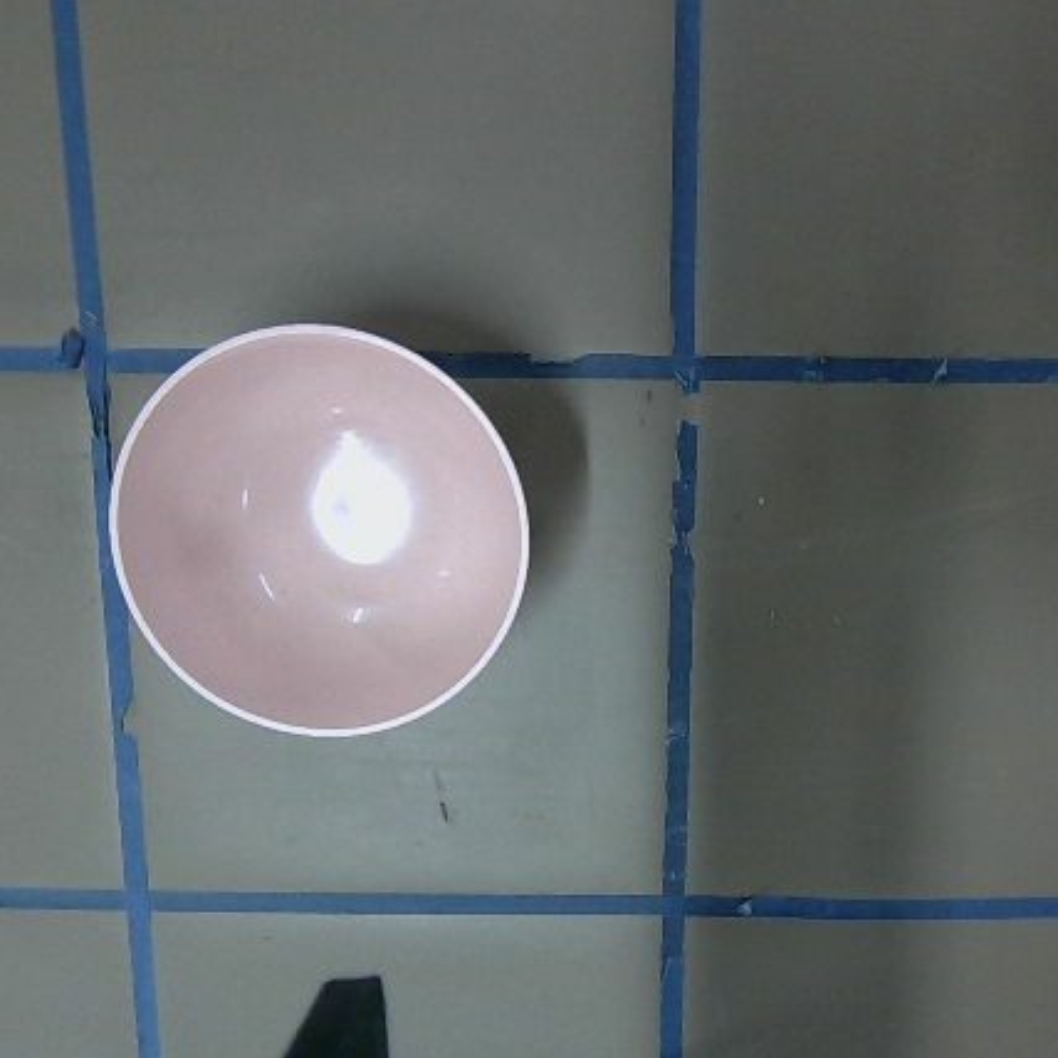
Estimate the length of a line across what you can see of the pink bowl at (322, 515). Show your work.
Physical span ≈ 15.0 cm
Edge pixels: (128, 436), (508, 626)
Span in the image = sqrt((508 - 128)^2 + (626 - 436)^2) = 425 px
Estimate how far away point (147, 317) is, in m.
0.462
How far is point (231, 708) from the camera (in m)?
0.422
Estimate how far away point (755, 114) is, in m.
0.447
